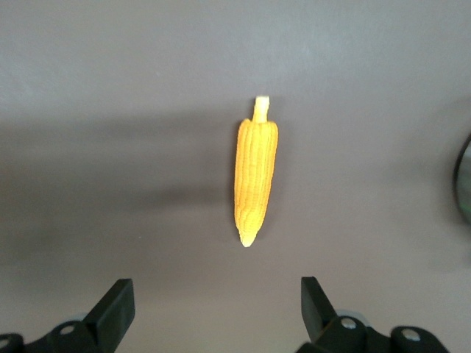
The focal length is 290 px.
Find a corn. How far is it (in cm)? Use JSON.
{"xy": [257, 137], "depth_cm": 34.3}
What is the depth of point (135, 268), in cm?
44.5
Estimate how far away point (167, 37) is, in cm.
33.8
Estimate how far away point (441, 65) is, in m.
0.346
